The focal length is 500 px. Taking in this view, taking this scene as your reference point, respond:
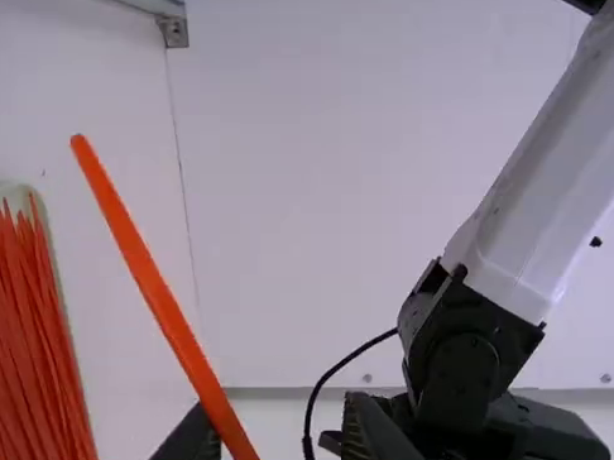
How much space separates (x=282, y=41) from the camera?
75.2cm

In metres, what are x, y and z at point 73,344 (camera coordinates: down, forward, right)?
(0.114, 0.478, -0.232)

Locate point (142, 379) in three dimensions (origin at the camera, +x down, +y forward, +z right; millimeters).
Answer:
(198, 639, -218)

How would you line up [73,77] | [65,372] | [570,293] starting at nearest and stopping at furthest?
[65,372]
[73,77]
[570,293]

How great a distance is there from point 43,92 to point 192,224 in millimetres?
416

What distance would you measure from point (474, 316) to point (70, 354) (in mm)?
370

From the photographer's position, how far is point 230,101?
78.2cm

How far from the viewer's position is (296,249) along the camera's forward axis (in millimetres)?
848

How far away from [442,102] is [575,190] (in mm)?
539

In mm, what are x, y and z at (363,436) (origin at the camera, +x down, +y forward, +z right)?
(32, 77, 9)

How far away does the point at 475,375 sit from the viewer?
263 mm

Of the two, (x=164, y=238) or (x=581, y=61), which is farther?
(x=164, y=238)

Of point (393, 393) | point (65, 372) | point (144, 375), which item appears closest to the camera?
point (65, 372)

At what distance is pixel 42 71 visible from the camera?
44.6 centimetres

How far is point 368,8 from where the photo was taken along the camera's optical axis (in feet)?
2.400

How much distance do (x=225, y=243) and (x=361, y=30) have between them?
402 millimetres

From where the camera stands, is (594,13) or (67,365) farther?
(67,365)

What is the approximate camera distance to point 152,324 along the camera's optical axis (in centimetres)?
68.0

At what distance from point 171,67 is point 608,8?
2.070 feet

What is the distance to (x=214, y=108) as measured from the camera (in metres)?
0.785

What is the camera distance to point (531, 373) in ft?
2.925

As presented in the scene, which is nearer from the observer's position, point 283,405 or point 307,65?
point 307,65

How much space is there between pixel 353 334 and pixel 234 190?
331mm
